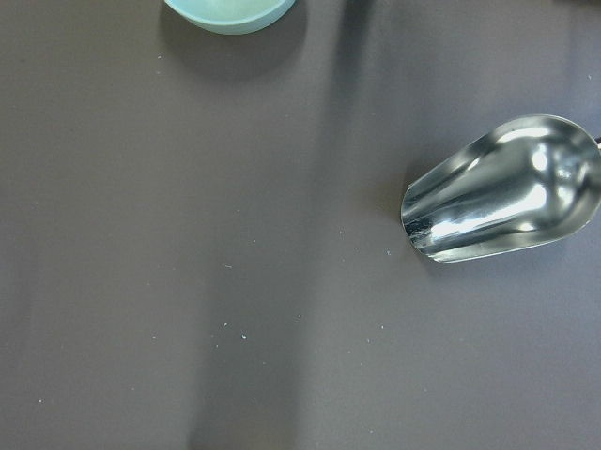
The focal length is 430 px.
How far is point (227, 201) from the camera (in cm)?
38.0
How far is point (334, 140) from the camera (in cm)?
37.5
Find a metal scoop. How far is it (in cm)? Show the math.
Location: (520, 189)
Opposite edges: (490, 133), (517, 250)
Span in the image = √((517 − 490)² + (250 − 133)²) = 120 px
True span ≈ 9.2 cm
Distance from the camera = focal length × true span / span in the image = 430 × 9.2 / 120 = 33.0 cm
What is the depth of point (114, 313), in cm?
38.3
